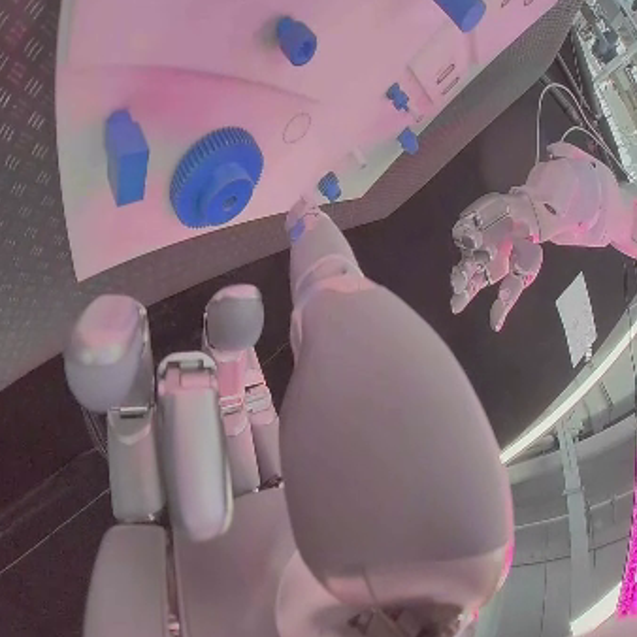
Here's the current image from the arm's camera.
[request] How far is the point at (x=108, y=227) from me, looking through this camera in inches?
[reply] about 4.3 in
[request] Tell me the distance between the camera and the gear at (x=217, y=176). Give it in inches.
[reply] about 5.0 in
[request] which is nearer, the point at (x=255, y=232) or the point at (x=259, y=85)
[reply] the point at (x=259, y=85)
[request] Check whether the distance from the camera to the point at (x=228, y=236) is below 16 in.
[reply] yes
[request] Tell me the distance from the viewpoint to the point at (x=500, y=366). Give it in inches.
[reply] about 38.9 in
[request] Say which is nearer to the lens: the point at (x=206, y=164) or the point at (x=298, y=125).
[reply] the point at (x=206, y=164)
